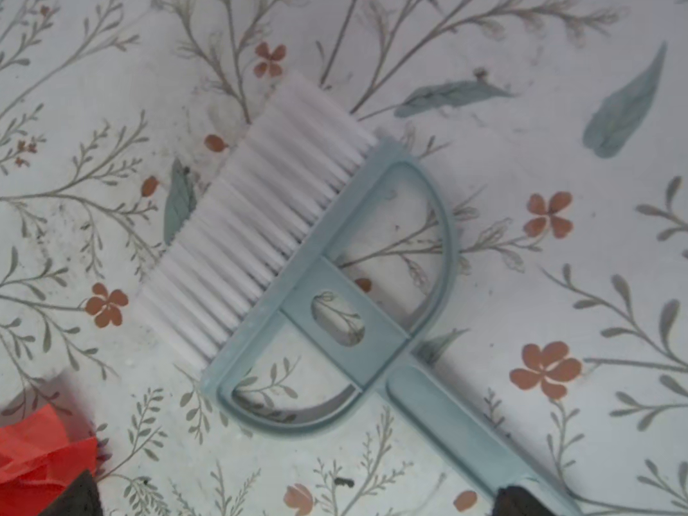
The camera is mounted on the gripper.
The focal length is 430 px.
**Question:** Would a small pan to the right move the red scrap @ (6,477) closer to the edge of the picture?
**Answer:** yes

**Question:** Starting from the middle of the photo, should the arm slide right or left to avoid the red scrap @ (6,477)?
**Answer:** right

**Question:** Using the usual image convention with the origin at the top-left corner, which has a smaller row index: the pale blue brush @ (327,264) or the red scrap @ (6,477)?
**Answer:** the pale blue brush

